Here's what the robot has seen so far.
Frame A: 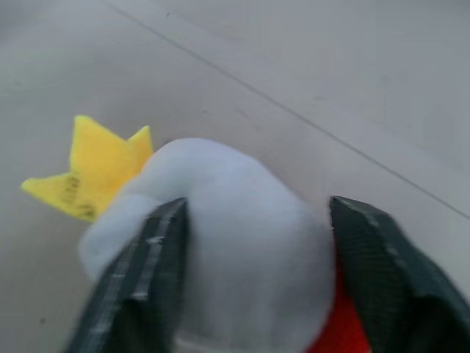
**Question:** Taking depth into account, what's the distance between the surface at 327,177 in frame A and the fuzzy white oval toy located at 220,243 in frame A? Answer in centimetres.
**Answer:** 7.0 cm

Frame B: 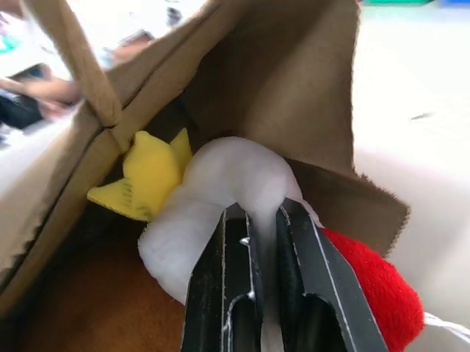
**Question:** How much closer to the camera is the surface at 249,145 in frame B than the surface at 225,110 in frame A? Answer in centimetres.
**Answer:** 4.6 cm

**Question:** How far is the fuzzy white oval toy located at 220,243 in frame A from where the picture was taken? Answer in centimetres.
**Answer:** 8.7 cm

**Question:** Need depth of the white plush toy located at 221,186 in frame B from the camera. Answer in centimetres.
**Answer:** 9.7 cm

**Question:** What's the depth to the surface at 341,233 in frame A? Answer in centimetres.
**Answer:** 8.5 cm

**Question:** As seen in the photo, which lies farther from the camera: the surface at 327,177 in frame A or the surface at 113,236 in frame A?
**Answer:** The surface at 327,177 in frame A

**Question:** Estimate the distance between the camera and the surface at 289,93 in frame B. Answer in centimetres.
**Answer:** 9.9 cm

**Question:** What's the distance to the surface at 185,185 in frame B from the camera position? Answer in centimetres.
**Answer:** 10.7 cm

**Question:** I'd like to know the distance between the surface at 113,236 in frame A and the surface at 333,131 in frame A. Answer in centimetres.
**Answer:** 11.6 cm

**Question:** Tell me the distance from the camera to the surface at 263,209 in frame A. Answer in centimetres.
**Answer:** 9.0 cm

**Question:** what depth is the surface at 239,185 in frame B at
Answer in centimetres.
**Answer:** 9.2 cm

